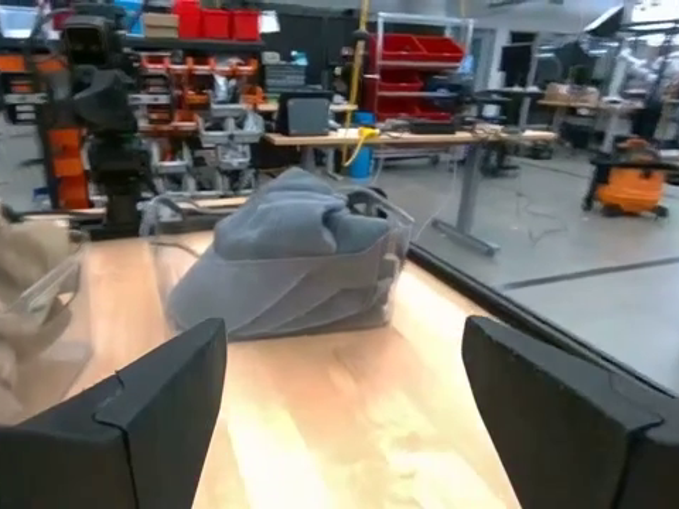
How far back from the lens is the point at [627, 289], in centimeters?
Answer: 265.2
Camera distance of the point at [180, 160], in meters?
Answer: 2.174
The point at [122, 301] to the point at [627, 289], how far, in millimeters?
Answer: 2834
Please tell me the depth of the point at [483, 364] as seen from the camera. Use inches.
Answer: 3.9
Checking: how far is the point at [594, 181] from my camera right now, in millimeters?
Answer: 3986
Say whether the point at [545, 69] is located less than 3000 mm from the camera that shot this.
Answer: no
